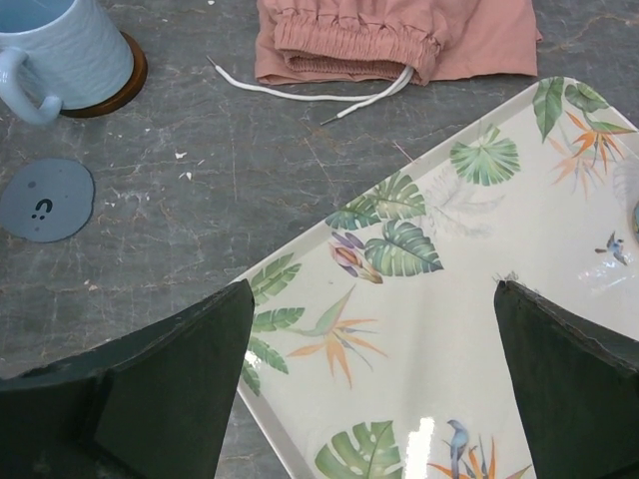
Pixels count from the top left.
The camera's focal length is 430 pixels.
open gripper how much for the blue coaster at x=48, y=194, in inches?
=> Roughly 3.2 inches.
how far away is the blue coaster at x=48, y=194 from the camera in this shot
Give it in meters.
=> Roughly 0.394 meters.
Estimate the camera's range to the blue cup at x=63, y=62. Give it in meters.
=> Roughly 0.367 meters.
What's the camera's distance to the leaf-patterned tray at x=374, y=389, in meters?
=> Roughly 0.344 meters.
